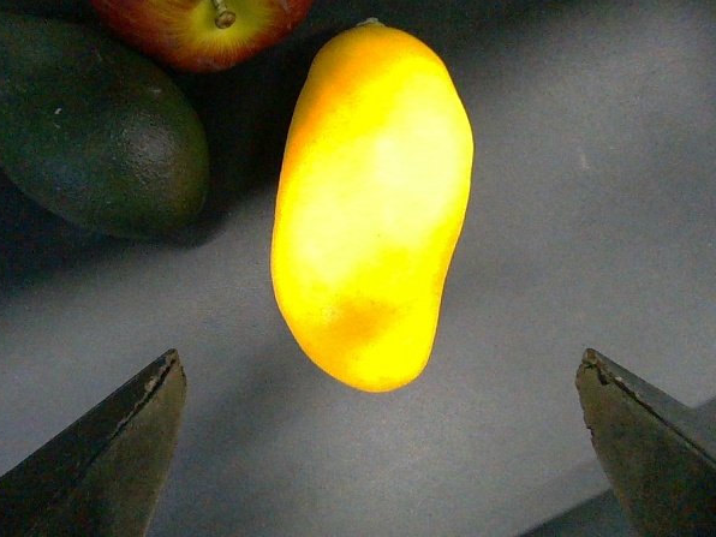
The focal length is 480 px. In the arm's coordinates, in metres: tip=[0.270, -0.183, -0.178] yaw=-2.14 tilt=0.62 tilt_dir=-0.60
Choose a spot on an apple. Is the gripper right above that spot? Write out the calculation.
Apple: at (194, 3)
Where the gripper would land: (353, 342)
Error right in the picture ~ -0.049 m
Error up in the picture ~ 0.099 m
Picture right, in the arm's axes = (cos(yaw), sin(yaw)) = (cos(-2.14), sin(-2.14)) = (-0.539, -0.842)
Picture up, in the arm's axes = (-sin(yaw), cos(yaw)) = (0.842, -0.539)
Move = error right * picture right + error up * picture up = -0.049 * (-0.539, -0.842) + 0.099 * (0.842, -0.539) = (0.110, -0.012) m
Target = tip + move = (0.270, -0.183) + (0.110, -0.012) = (0.380, -0.195) m
Distance to move = sqrt(0.110**2 + (-0.012)**2) = 0.111 m
Lined up (within 0.02 m)? 0.111 >= 0.02, so no
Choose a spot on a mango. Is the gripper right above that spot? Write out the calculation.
Mango: at (371, 200)
Where the gripper would land: (353, 342)
Error right in the picture ~ 0.003 m
Error up in the picture ~ 0.041 m
Picture right, in the arm's axes = (cos(yaw), sin(yaw)) = (cos(-2.14), sin(-2.14)) = (-0.539, -0.842)
Picture up, in the arm's axes = (-sin(yaw), cos(yaw)) = (0.842, -0.539)
Move = error right * picture right + error up * picture up = 0.003 * (-0.539, -0.842) + 0.041 * (0.842, -0.539) = (0.033, -0.025) m
Target = tip + move = (0.270, -0.183) + (0.033, -0.025) = (0.303, -0.208) m
Distance to move = sqrt(0.033**2 + (-0.025)**2) = 0.041 m
Lined up (within 0.02 m)? 0.041 >= 0.02, so no
